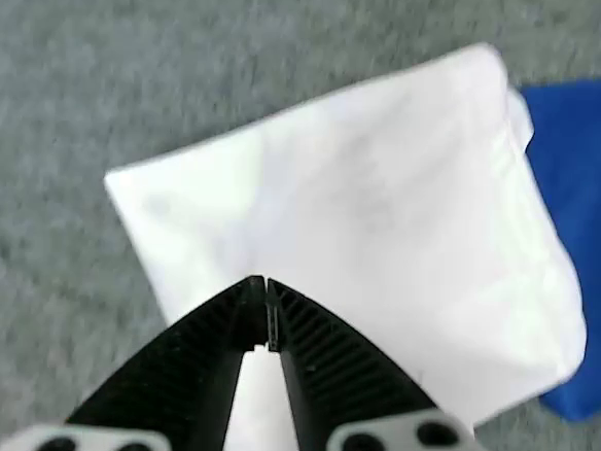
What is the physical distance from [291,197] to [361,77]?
6.7 cm

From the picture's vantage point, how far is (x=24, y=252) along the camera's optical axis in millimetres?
190

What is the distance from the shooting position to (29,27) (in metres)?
0.194

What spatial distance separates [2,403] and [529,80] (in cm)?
28.1

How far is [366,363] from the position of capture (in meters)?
0.096

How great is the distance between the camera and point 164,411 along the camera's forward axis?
0.082 meters

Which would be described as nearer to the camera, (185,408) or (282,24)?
(185,408)

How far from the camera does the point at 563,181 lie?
0.752 ft

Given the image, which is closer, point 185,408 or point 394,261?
point 185,408

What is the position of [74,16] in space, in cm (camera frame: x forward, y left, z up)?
(19.7, 9.8, 9.0)

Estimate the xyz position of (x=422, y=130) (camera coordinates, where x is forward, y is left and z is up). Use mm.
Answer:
(223, -58, 45)

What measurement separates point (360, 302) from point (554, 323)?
92mm

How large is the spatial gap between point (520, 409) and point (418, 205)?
11.1 cm

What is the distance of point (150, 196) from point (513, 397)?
19.1 centimetres

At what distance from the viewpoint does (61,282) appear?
0.632 ft

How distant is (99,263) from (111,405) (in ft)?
0.410

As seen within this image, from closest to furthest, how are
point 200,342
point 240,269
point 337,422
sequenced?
point 337,422 → point 200,342 → point 240,269

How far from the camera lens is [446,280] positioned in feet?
0.727

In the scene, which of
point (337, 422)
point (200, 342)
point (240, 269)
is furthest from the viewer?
point (240, 269)

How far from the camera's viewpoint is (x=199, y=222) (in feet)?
0.663

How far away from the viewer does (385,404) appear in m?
0.085

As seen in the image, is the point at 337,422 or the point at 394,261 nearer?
the point at 337,422

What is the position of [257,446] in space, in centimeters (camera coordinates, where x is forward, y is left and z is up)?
(20.5, 1.9, -9.5)
